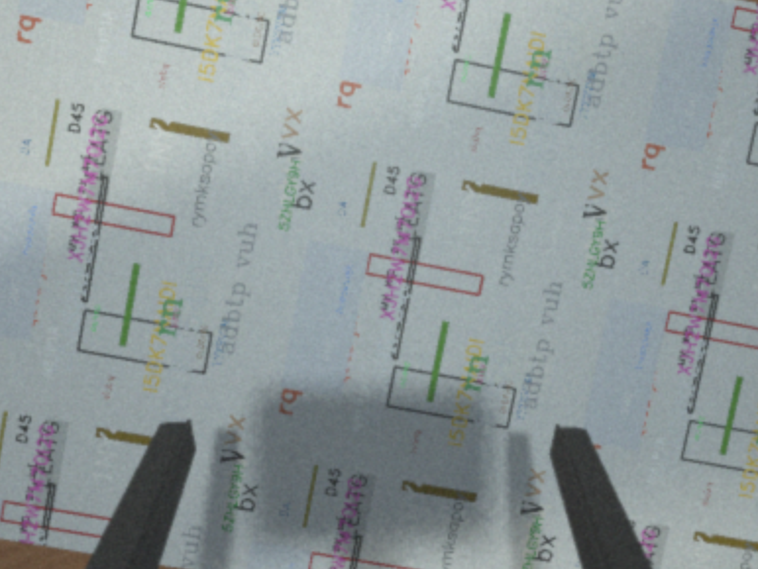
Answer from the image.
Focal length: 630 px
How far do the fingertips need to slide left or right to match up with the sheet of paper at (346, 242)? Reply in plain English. My estimate is 0.009 m left.
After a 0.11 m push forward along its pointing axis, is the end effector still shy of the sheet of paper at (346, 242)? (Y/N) N
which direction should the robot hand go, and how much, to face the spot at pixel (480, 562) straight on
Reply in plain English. 0.034 m right and 0.084 m down, roughly.
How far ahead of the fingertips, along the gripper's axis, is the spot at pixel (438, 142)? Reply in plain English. I'd say 0.087 m.
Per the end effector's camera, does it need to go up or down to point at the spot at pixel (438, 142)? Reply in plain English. Go up to aim at the spot at pixel (438, 142).
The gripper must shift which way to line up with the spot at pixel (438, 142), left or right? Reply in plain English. Right.
